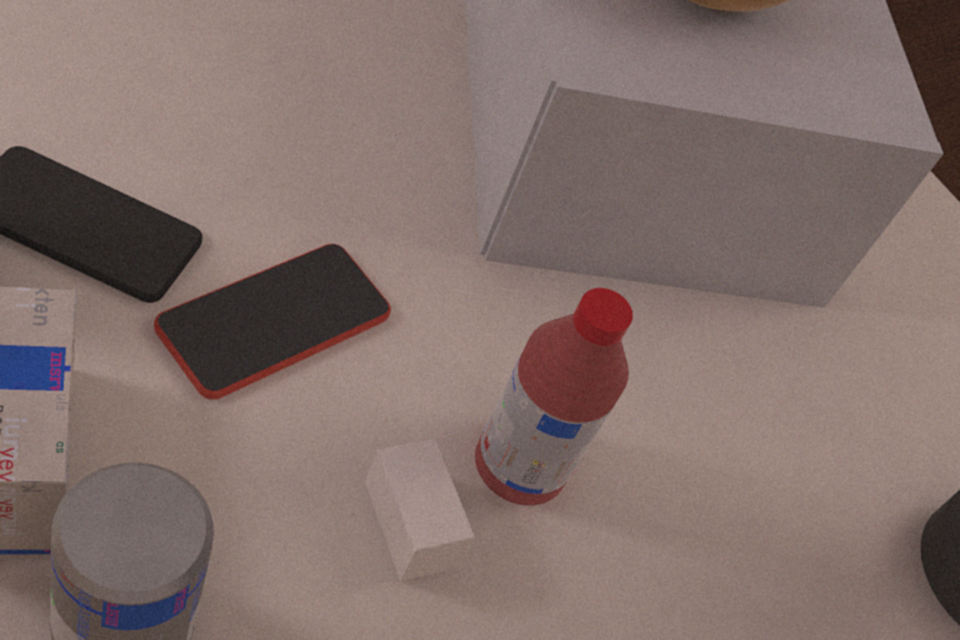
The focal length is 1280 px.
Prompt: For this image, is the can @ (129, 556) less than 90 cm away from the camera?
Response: Yes

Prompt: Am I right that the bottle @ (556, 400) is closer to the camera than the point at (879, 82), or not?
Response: Yes

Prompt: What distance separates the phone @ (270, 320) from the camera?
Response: 81.9 cm

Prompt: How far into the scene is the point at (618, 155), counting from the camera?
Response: 83.2 cm

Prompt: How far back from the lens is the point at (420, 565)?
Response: 73.1 cm

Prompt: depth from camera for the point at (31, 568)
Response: 68.8 cm

